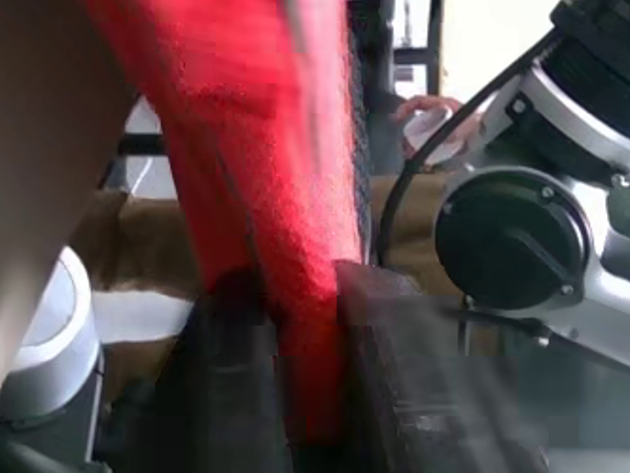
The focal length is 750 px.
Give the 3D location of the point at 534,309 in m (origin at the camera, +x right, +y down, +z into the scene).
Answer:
(0.091, 0.030, 0.328)

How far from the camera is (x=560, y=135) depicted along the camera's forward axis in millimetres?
323

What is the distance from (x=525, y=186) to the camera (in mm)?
304

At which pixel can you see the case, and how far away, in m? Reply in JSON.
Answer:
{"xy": [218, 35], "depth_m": 0.065}

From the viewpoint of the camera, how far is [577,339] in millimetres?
342

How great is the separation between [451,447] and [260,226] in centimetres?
2.7

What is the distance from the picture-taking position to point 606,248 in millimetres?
333

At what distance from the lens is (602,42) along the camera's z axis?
0.301m

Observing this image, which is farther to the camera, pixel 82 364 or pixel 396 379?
pixel 82 364

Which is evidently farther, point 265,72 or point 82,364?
point 82,364

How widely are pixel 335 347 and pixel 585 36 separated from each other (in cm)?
26.2

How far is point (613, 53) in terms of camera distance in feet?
0.986

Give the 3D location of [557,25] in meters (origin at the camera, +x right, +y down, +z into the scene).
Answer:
(0.097, -0.086, 0.312)

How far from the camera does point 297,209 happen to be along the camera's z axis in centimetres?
7.4

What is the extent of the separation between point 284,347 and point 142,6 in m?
0.037

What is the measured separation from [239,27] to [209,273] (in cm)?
3.1

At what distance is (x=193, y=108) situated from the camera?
2.65 inches

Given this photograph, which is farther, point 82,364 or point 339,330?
point 82,364
